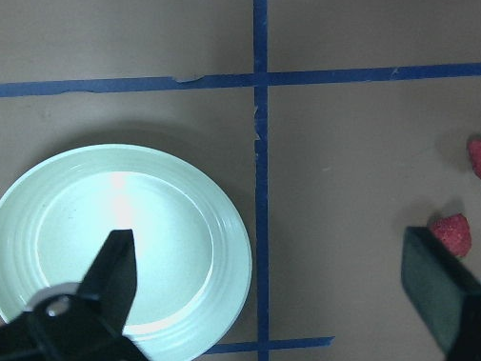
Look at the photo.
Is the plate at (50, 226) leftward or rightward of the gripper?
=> left
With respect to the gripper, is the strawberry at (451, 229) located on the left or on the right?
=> Pretty sure it's right.
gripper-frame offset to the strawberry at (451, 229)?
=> It's 152 millimeters right, 73 millimeters down and 177 millimeters forward.
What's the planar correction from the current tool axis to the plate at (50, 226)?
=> In the gripper's own frame, pointing the fingers straight at the plate at (50, 226) calls for a shift of 157 millimeters left and 69 millimeters down.
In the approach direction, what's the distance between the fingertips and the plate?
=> That'd be 165 millimeters.
